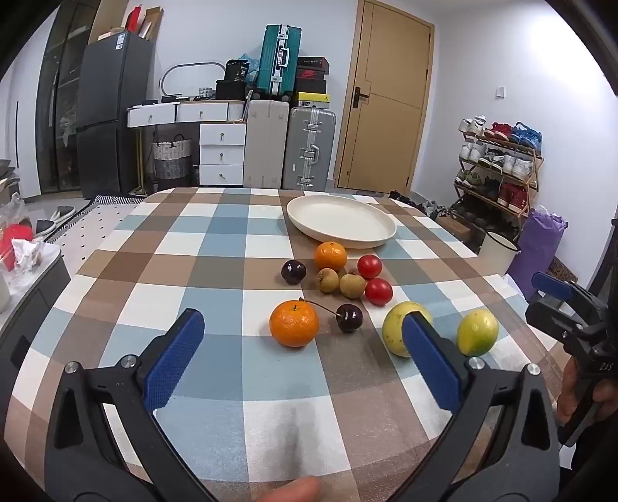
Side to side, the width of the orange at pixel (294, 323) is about 4.1 cm.
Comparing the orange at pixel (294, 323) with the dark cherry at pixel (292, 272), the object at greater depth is the dark cherry.
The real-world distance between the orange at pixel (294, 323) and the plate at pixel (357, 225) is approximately 29.1 cm.
